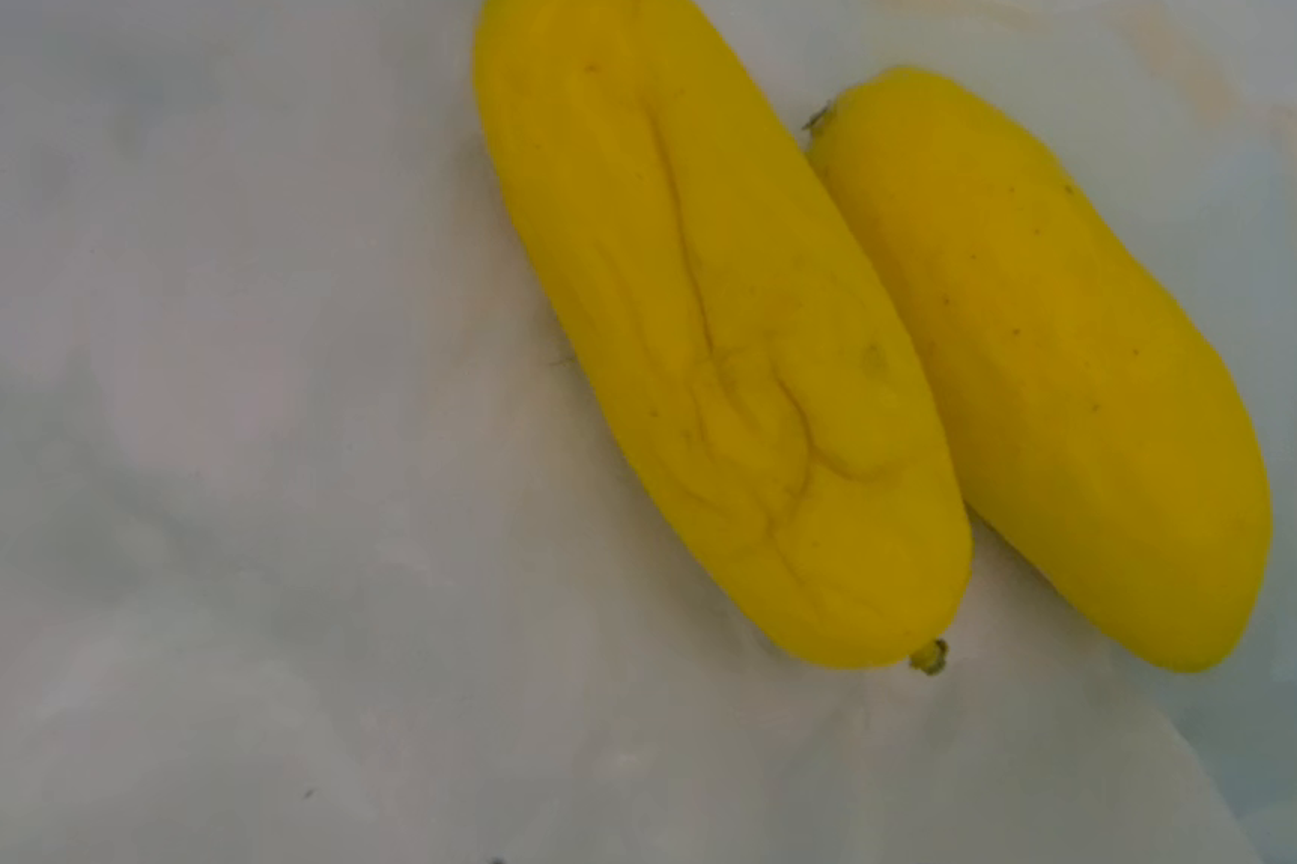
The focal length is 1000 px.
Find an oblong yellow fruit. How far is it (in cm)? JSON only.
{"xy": [704, 271], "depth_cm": 15.3}
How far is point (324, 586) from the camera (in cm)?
15.2
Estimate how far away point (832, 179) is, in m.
0.18
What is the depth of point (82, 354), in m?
0.14
